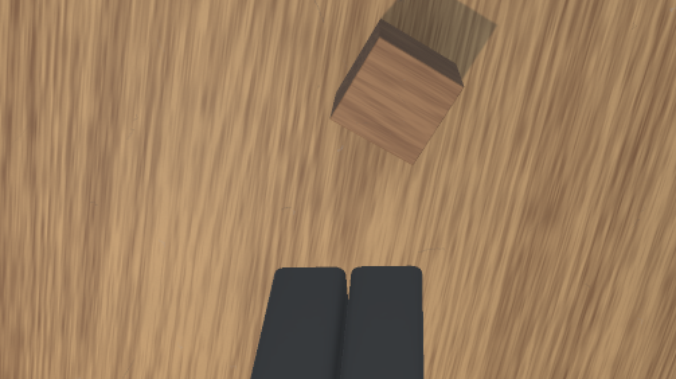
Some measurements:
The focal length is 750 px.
<question>In the left-right direction, how far is the spot at (452, 363) from the fingers? Use a full sentence.</question>
<answer>I need to move sideways to line up with the spot at (452, 363), and the move is 0.022 m right.</answer>
<question>Along the gripper's pointing direction, how far is the fingertip plane from the spot at (208, 344)? Use a full sentence.</question>
<answer>The fingertips would come level with the spot at (208, 344) after a forward move of 0.134 m.</answer>
<question>Determine if the end effector, advanced 0.2 m along its pointing direction, would still be short of the cube at (397, 93).</question>
<answer>no</answer>
